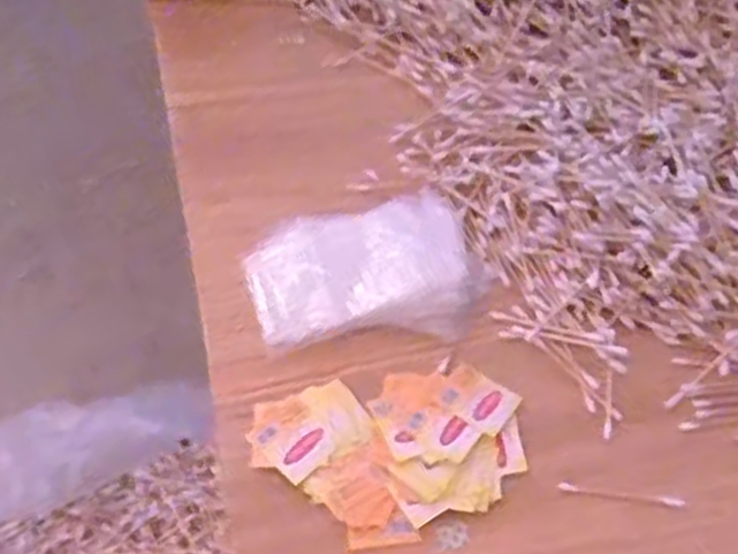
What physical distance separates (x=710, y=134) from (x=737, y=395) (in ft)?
0.56

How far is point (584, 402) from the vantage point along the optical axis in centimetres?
50.5

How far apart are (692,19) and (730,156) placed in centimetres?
12.4

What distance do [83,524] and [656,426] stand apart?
0.58 m

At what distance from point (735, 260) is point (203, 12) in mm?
424

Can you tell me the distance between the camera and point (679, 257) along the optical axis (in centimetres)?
51.5

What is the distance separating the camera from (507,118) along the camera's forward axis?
593 millimetres

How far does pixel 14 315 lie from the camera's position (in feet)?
3.63

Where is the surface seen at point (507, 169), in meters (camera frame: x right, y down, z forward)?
(0.091, -0.071, 0.572)

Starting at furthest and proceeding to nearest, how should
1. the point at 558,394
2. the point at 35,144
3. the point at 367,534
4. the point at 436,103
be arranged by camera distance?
the point at 35,144 > the point at 436,103 > the point at 558,394 > the point at 367,534

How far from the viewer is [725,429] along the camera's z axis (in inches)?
19.50

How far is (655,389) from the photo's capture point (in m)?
0.51

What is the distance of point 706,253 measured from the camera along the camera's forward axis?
0.52 metres

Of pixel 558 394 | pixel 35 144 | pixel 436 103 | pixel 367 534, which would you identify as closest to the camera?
pixel 367 534

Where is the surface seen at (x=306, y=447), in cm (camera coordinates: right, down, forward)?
(-3.4, 9.4, 48.0)

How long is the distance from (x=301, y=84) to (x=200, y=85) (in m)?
0.07

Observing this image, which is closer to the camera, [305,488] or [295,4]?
[305,488]

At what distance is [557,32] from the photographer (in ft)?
2.12

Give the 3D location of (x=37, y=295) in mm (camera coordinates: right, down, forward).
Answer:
(-423, 24, 1107)

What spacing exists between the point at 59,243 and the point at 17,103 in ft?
0.59

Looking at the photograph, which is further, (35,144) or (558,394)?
(35,144)

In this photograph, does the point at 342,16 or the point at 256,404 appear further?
the point at 342,16

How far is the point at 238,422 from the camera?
19.62 inches
